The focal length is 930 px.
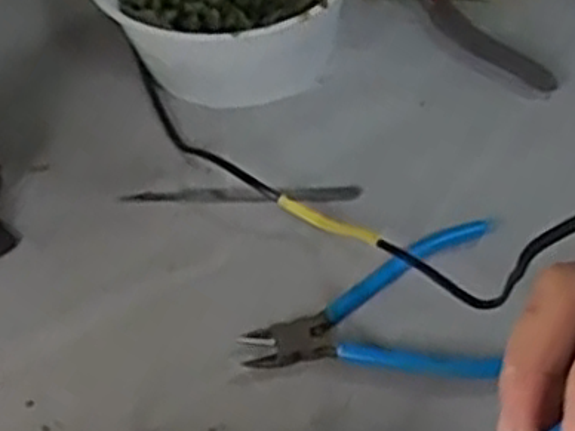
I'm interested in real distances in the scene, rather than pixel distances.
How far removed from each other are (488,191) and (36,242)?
26.9 cm

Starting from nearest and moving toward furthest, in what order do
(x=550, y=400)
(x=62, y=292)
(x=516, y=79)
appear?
(x=550, y=400), (x=62, y=292), (x=516, y=79)

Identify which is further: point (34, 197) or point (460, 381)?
point (34, 197)

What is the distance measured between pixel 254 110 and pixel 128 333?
177 mm

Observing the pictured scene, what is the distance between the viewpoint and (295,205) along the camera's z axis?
0.533 m

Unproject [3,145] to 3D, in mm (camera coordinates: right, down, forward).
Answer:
(-174, -42, 602)

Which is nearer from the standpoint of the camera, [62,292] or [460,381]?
[460,381]

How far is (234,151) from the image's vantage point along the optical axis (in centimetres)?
58.7

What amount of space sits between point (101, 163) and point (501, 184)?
248mm

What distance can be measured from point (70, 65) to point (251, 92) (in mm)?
142

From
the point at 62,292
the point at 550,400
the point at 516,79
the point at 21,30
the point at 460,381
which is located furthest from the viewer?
the point at 21,30

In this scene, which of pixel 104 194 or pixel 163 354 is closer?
pixel 163 354

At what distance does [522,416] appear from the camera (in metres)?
0.247

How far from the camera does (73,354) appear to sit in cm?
49.7

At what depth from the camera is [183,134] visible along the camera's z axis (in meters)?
0.601

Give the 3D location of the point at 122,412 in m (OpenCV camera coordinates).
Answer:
(-0.082, 0.099, 0.471)

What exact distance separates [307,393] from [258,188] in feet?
0.434

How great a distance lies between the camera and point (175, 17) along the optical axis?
62.5 cm

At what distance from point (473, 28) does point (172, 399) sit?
329mm

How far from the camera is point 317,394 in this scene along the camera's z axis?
45.7cm

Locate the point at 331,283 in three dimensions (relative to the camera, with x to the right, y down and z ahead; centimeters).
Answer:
(2.4, 3.7, 50.5)

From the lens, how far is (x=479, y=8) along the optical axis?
25.87 inches

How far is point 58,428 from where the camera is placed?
467 mm
